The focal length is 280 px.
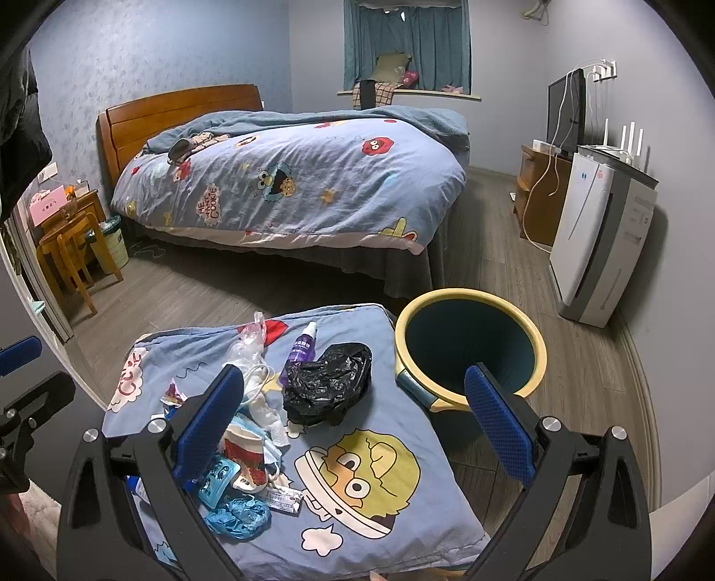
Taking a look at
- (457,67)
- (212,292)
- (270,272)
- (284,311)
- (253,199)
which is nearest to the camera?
(253,199)

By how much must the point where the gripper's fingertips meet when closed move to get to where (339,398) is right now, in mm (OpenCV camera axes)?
(-18, 87, 175)

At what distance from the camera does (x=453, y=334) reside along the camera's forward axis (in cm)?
53.8

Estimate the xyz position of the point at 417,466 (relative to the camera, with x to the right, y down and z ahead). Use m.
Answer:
(0.075, 0.206, 0.273)

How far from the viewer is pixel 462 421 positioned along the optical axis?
1.256ft

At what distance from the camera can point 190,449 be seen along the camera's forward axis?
0.064 metres

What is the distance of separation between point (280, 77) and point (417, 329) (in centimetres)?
357.0

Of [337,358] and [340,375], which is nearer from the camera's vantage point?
[340,375]

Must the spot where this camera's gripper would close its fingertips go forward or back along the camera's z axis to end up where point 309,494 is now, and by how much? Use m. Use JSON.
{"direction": "forward", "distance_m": 0.120}

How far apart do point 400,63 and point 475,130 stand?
4.515 feet

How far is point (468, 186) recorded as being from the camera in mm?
2096

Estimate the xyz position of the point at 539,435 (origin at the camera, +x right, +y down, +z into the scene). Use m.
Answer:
(0.058, 0.044, 0.062)

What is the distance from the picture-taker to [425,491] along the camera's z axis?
24.7cm

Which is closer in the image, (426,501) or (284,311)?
(426,501)

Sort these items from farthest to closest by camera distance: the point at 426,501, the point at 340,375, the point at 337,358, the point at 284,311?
the point at 284,311 → the point at 337,358 → the point at 340,375 → the point at 426,501

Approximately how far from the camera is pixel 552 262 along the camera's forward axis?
98.0cm

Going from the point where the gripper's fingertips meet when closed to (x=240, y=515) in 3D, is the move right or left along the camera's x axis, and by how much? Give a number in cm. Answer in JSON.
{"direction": "left", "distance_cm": 12.0}

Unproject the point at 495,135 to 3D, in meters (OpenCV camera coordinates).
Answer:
(1.508, -1.671, 2.286)

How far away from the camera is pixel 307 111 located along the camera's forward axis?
295.8 cm

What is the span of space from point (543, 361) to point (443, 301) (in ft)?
0.717

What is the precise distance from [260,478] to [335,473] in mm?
90

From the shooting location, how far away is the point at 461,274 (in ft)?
3.337

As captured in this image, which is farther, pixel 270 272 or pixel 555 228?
pixel 555 228

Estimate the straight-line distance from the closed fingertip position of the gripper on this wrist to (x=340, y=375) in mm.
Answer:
222

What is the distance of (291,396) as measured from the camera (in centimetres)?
32.2

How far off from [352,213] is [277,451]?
493 millimetres

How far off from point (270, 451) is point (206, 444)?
25.0 cm
